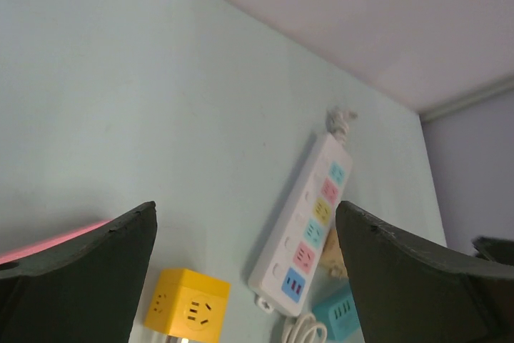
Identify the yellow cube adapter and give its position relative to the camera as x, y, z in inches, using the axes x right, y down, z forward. (-2.3, 5.1, 11.1)
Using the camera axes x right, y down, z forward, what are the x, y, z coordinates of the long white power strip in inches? (1.6, 5.4, 15.4)
